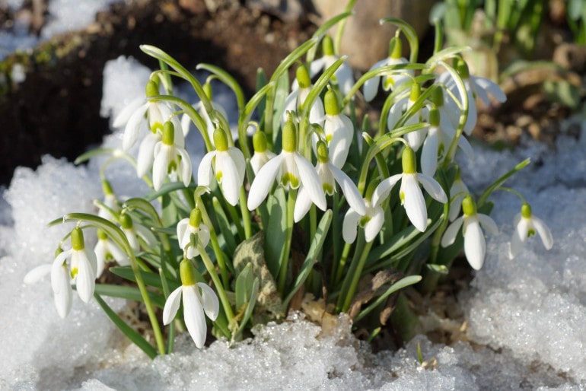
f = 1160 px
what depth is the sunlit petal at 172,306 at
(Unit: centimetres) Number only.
39.3

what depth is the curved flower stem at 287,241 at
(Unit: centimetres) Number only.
42.8

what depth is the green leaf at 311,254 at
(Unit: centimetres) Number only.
42.7

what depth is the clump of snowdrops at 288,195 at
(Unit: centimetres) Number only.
43.9

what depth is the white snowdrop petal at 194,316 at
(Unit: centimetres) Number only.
38.8

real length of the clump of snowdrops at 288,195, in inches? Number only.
7.6

